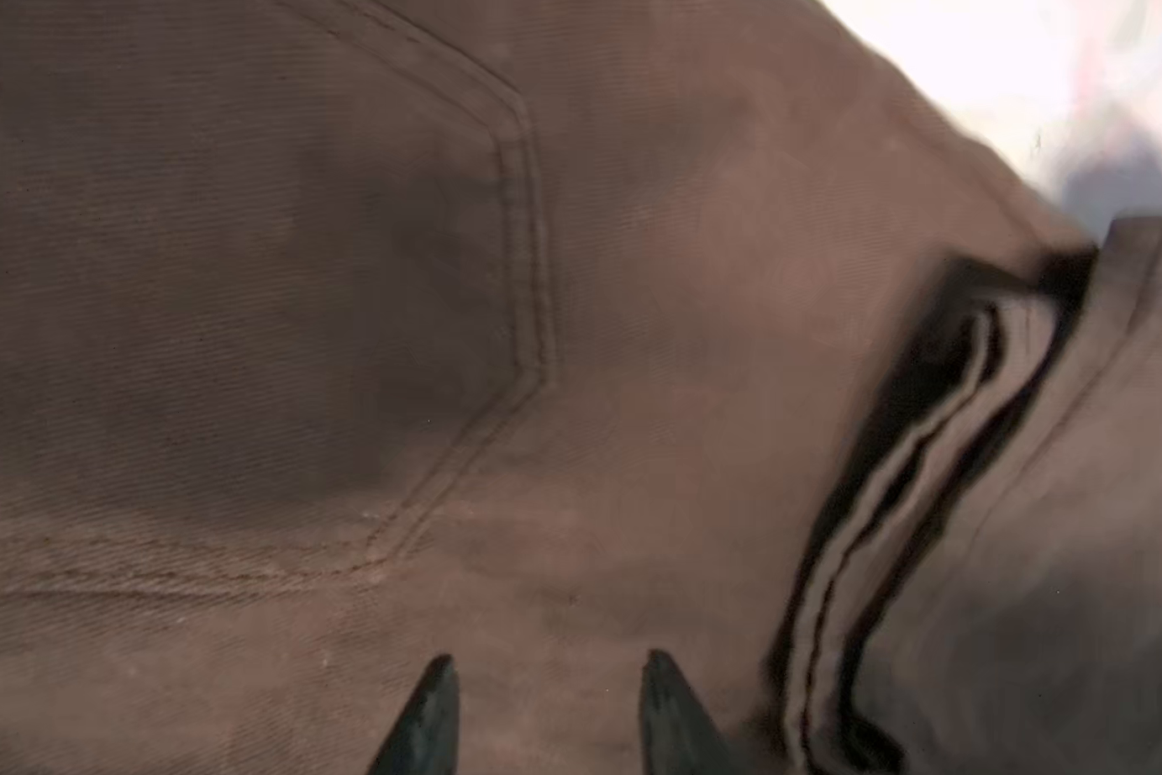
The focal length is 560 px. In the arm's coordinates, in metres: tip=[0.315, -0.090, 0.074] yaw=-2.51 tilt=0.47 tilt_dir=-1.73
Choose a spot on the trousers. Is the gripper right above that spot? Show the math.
Trousers: pixel (635, 325)
Spot straight below the gripper: (465, 516)
Error right in the picture ≈ 0.046 m
Error up in the picture ≈ 0.047 m
Picture right, in the arm's axes = (cos(yaw), sin(yaw)) = (cos(-2.51), sin(-2.51)) = (-0.807, -0.590)
Picture up, in the arm's axes = (-sin(yaw), cos(yaw)) = (0.590, -0.807)
Move = error right · picture right + error up · picture up = 0.046 · (-0.807, -0.590) + 0.047 · (0.590, -0.807) = (-0.009, -0.065) m
Target = tip + move = (0.315, -0.090) + (-0.009, -0.065) = (0.306, -0.155) m
Length of the move = √((-0.009)² + (-0.065)²) = 0.066 m
Lined up (within 0.02 m)? 0.066 ≥ 0.02, so no
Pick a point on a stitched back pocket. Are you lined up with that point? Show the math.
Stitched back pocket: pixel (216, 237)
Spot straight below the gripper: (465, 516)
Error right in the picture ≈ -0.054 m
Error up in the picture ≈ 0.069 m
Picture right, in the arm's axes = (cos(yaw), sin(yaw)) = (cos(-2.51), sin(-2.51)) = (-0.807, -0.590)
Picture up, in the arm's axes = (-sin(yaw), cos(yaw)) = (0.590, -0.807)
Move = error right · picture right + error up · picture up = -0.054 · (-0.807, -0.590) + 0.069 · (0.590, -0.807) = (0.084, -0.024) m
Target = tip + move = (0.315, -0.090) + (0.084, -0.024) = (0.399, -0.114) m
Length of the move = √(0.084² + (-0.024)²) = 0.087 m
Lined up (within 0.02 m)? 0.087 ≥ 0.02, so no
